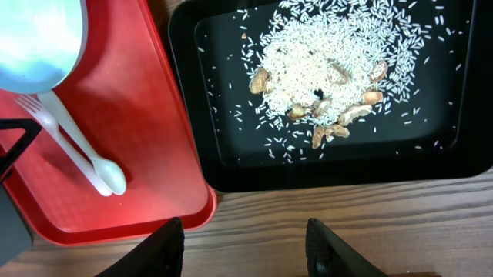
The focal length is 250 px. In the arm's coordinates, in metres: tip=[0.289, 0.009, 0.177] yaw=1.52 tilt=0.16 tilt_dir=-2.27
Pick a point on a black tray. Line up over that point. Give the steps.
Black tray: pixel (362, 161)
Spot straight below the gripper: (266, 115)
Gap right in the picture: about 0.104 m
Gap up in the picture: about -0.046 m
Picture right, in the arm's axes = (cos(yaw), sin(yaw)) = (cos(1.52), sin(1.52)) = (0.051, 0.999)
Picture up, in the arm's axes = (-sin(yaw), cos(yaw)) = (-0.999, 0.051)
Move = gap right * picture right + gap up * picture up = 0.104 * (0.051, 0.999) + (-0.046) * (-0.999, 0.051) = (0.051, 0.102) m
Goal = tip + move = (0.289, 0.009) + (0.051, 0.102) = (0.340, 0.111) m
Length of the move = sqrt(0.051^2 + 0.102^2) = 0.114 m
Lined up already (within 0.02 m)? 0.114 >= 0.02, so no
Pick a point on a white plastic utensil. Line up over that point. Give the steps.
White plastic utensil: pixel (26, 101)
Spot straight below the gripper: (266, 115)
Gap right in the picture: about -0.293 m
Gap up in the picture: about 0.005 m
Picture right, in the arm's axes = (cos(yaw), sin(yaw)) = (cos(1.52), sin(1.52)) = (0.051, 0.999)
Picture up, in the arm's axes = (-sin(yaw), cos(yaw)) = (-0.999, 0.051)
Move = gap right * picture right + gap up * picture up = -0.293 * (0.051, 0.999) + 0.005 * (-0.999, 0.051) = (-0.020, -0.292) m
Goal = tip + move = (0.289, 0.009) + (-0.020, -0.292) = (0.269, -0.283) m
Length of the move = sqrt((-0.020)^2 + (-0.292)^2) = 0.293 m
Lined up already (within 0.02 m)? 0.293 >= 0.02, so no
